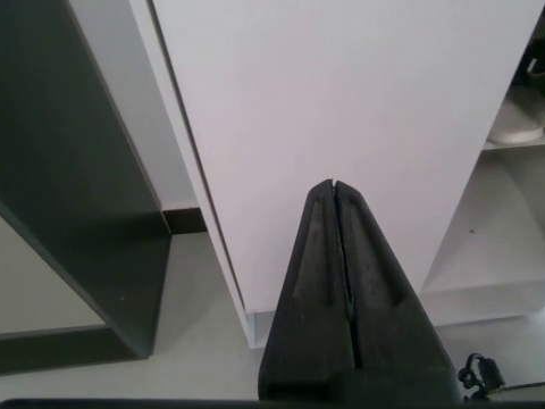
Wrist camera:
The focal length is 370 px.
Input: Which one is less deep in the scene, point (152,264) or point (486,98)?
Output: Point (486,98).
Input: What is the depth value of point (443,57)? (in centimetres)
Output: 27.6 centimetres.
Input: Report the depth value at point (41,142). (in centimetres)
Output: 42.4 centimetres.
Input: Distance of point (267,226) relative to point (486,98)? (in centimetres)
Output: 24.4 centimetres.
Input: Tell me if point (252,75) is beyond 10 centimetres from the camera. True or false?
Output: True.
